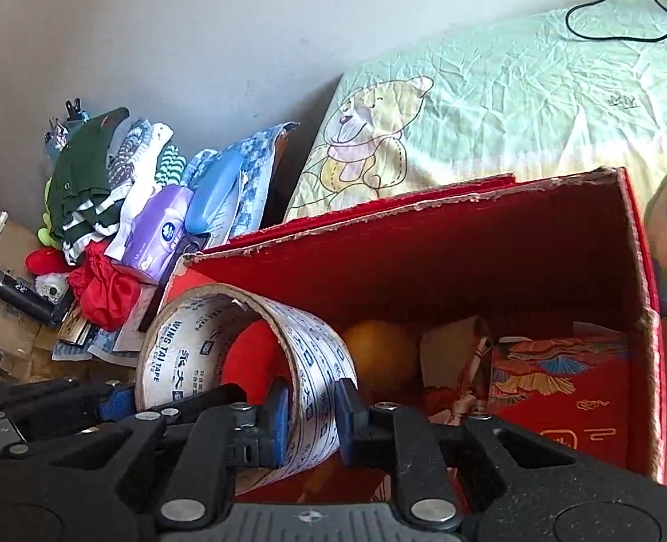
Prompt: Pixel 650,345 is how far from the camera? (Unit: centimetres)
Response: The depth is 9.5 cm.

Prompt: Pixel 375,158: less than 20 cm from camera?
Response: No.

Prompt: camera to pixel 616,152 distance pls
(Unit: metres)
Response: 0.252 m.

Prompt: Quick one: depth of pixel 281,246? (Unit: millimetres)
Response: I'd say 223 mm.

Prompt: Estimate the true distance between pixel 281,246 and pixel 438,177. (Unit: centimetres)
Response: About 17.1 cm, straight-line.

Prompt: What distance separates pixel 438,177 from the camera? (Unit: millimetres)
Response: About 333 mm.

